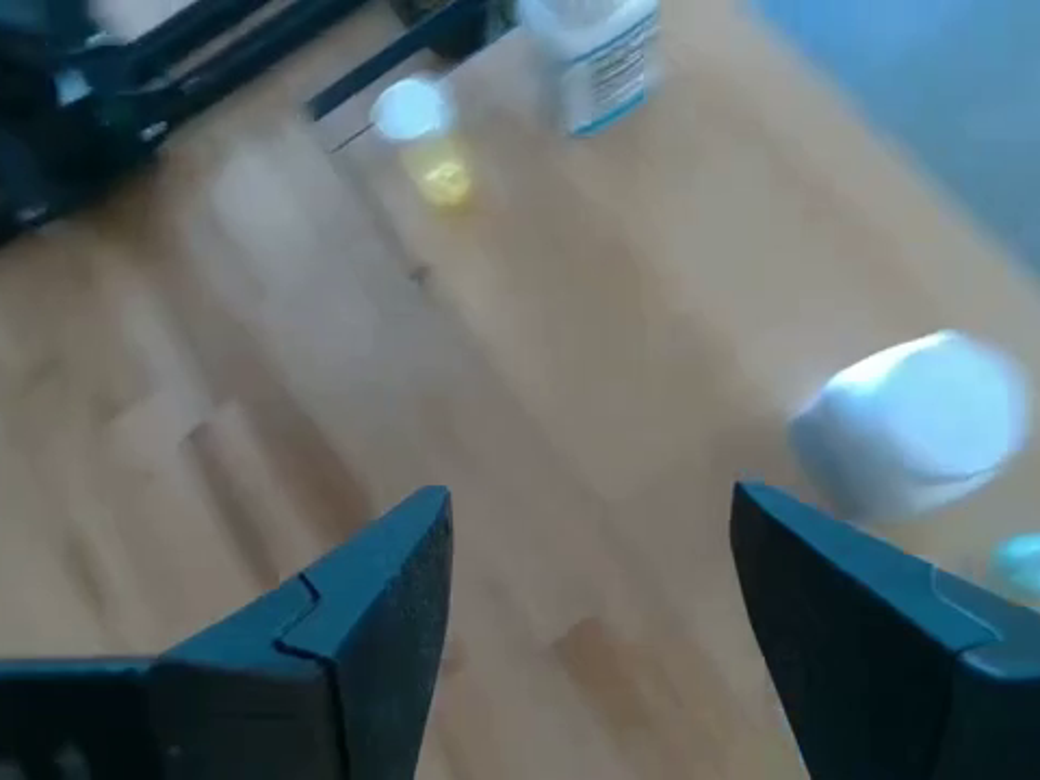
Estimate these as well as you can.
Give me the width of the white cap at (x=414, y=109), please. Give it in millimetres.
31 mm.
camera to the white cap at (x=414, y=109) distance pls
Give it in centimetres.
26.7 cm.
